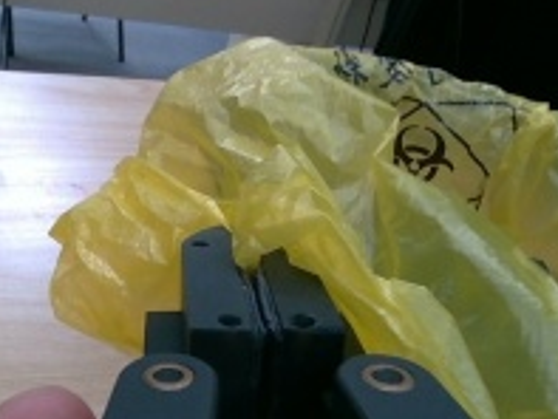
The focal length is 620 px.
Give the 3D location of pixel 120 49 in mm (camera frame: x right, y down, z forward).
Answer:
(-599, -602, 2281)

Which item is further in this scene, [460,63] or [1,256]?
[460,63]

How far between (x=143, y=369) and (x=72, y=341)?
8.89 inches

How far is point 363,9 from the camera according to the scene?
1.98m

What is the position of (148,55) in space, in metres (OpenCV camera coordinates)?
(-0.514, -0.603, 2.389)

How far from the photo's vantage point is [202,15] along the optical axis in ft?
5.80

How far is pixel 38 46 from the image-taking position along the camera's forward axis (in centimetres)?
212.4

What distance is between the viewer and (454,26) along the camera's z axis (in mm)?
1470

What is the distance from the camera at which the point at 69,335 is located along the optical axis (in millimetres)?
279

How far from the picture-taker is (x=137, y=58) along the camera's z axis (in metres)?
2.34

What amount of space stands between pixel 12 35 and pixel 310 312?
93.07 inches

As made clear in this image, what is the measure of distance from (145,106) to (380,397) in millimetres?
475

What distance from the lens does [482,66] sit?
1.43 m

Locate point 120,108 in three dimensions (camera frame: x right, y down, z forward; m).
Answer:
(-0.131, -0.083, 0.498)

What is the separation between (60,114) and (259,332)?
420mm

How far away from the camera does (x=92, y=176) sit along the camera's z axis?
401 millimetres

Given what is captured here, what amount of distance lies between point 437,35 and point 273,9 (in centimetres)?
55.6

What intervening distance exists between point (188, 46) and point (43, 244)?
7.854 feet

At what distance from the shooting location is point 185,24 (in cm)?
175.9
